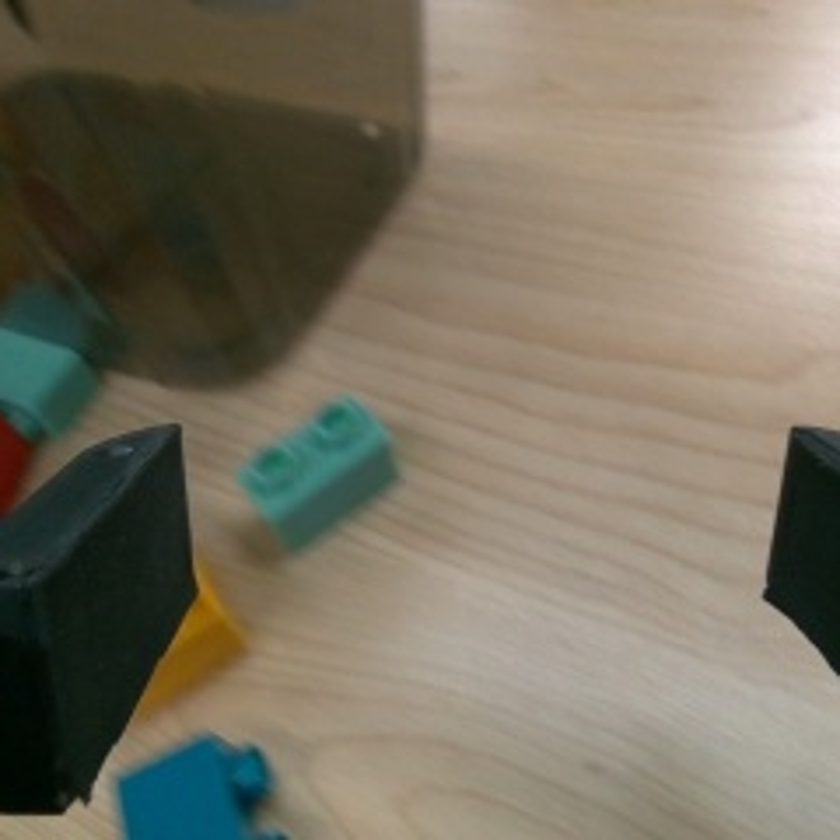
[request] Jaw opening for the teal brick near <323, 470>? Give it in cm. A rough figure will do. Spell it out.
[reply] two centimetres
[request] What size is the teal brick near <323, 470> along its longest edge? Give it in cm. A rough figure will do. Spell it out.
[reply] three centimetres
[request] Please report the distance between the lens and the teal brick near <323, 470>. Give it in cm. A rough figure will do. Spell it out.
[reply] sixteen centimetres
